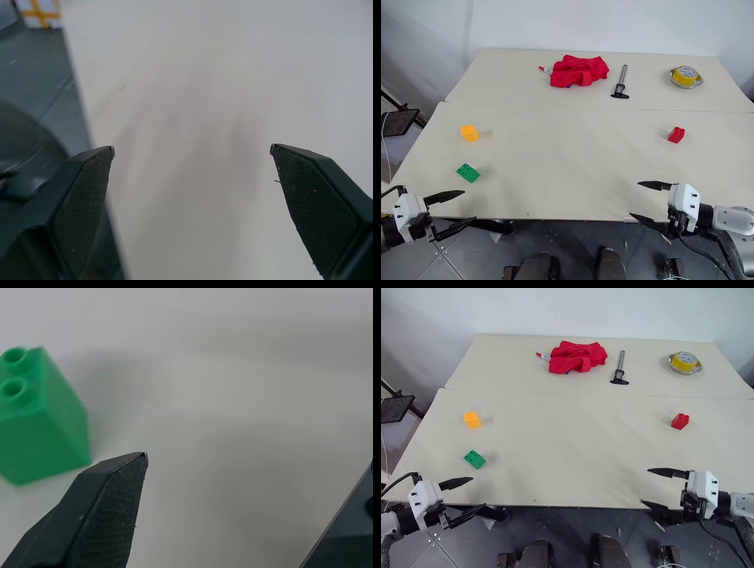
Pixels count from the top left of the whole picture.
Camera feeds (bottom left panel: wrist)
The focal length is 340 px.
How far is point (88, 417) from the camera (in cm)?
16.2
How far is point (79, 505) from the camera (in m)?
0.066
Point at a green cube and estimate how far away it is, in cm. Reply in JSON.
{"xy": [19, 416], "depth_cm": 11.7}
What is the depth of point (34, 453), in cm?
13.2
